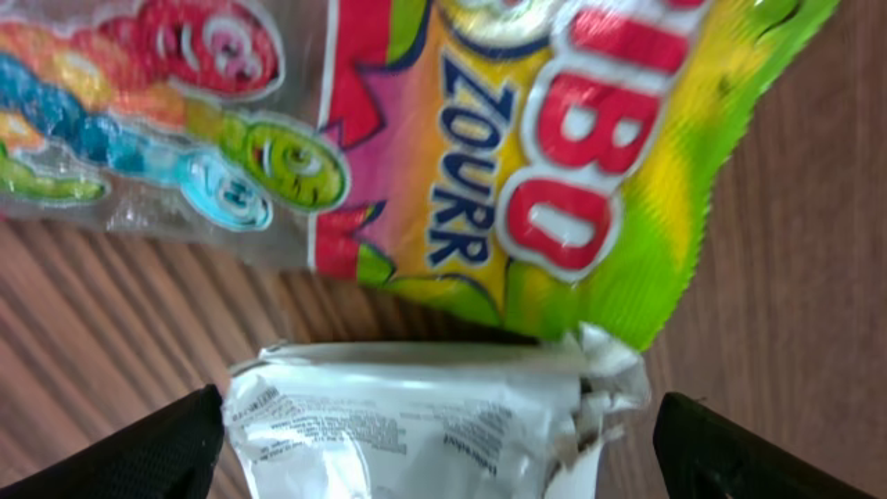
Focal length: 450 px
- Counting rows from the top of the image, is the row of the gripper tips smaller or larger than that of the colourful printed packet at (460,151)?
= larger
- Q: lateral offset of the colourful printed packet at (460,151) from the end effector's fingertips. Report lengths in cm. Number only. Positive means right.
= 0.4
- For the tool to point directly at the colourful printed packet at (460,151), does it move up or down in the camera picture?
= up
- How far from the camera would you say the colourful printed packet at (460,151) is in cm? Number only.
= 8.1
